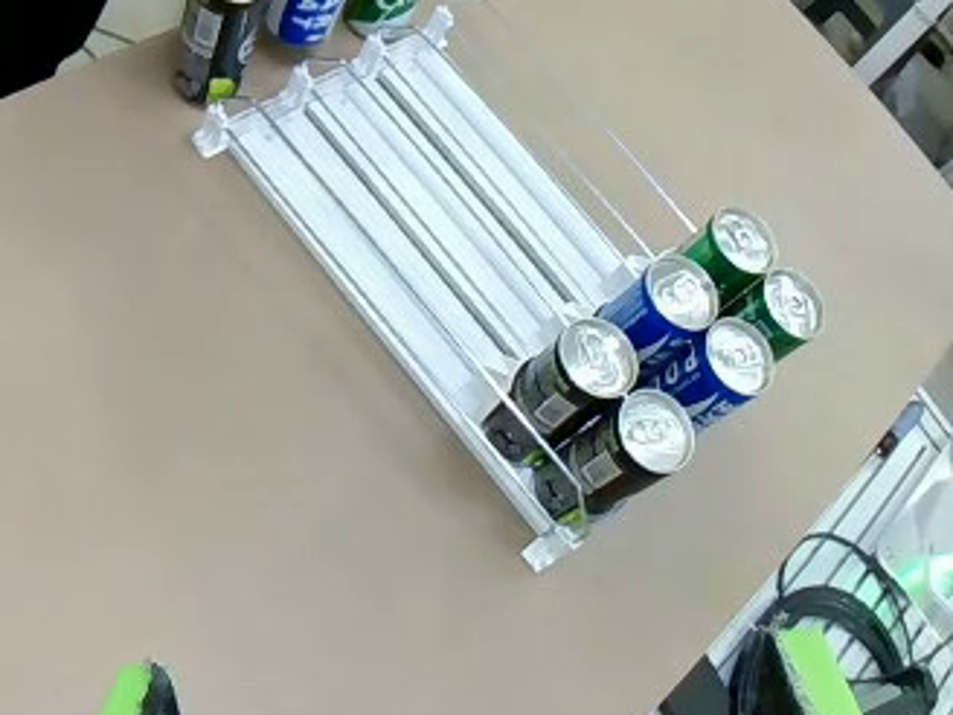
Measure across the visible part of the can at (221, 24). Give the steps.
Actual span ≈ 4.9 cm
Edge pixels: (184, 13), (254, 34)
Apparent span = sqrt((254 - 184)^2 + (34 - 13)^2) = 73 px
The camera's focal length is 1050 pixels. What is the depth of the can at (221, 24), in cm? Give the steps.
Distance from the camera = focal length * actual span / apparent span = 1050 * 4.9 / 73 = 70.5 cm
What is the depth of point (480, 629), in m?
0.641
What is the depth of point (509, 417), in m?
0.657
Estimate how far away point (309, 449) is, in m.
0.653
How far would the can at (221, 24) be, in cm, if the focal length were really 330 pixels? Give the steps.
Distance from the camera = focal length * actual span / apparent span = 330 * 4.9 / 73 = 22.2 cm
